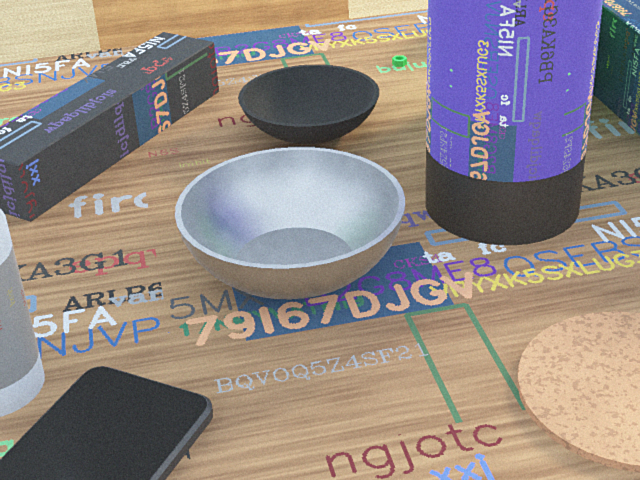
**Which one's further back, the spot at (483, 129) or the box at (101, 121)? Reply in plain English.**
I think the box at (101, 121).

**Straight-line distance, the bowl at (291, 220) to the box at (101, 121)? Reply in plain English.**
Approximately 0.144 m.

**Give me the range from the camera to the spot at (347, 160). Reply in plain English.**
Looks like 0.577 m.

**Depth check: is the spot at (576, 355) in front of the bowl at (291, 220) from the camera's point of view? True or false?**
True

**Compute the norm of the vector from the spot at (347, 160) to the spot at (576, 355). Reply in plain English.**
Somewhere around 0.170 m.

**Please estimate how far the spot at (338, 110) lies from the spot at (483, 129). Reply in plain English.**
The distance is about 0.186 m.

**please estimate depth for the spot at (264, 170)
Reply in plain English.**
About 0.587 m from the camera.

